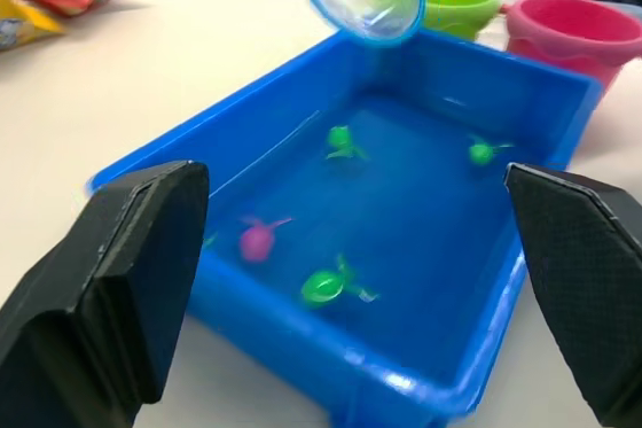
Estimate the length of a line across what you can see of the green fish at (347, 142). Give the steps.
Real size: about 2.3 cm
Edges: (347, 156), (348, 126)
Size in the image = sqrt((348 - 347)^2 + (156 - 126)^2) = 30 px
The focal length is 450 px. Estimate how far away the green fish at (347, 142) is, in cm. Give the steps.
Distance from the camera = focal length * real size / size in the image = 450 * 2.3 / 30 = 34.5 cm
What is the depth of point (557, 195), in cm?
7.9
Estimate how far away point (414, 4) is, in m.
0.238
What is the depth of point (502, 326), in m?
0.166
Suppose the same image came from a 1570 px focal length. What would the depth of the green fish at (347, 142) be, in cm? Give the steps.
Distance from the camera = focal length * real size / size in the image = 1570 * 2.3 / 30 = 120.4 cm
